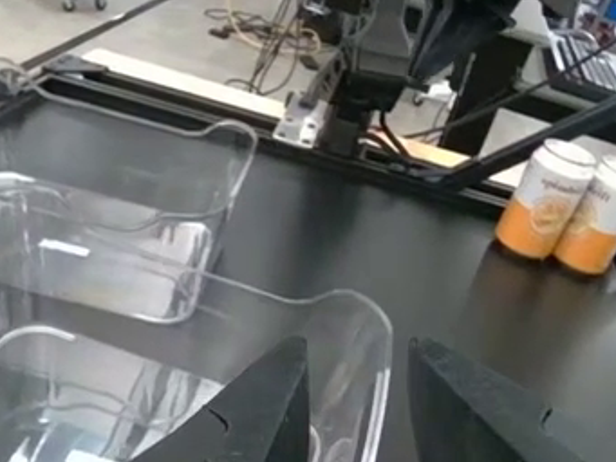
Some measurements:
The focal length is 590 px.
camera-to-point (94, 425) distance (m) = 0.354
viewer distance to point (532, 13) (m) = 1.216
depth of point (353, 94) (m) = 0.695
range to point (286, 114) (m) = 0.774
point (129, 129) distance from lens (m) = 0.712
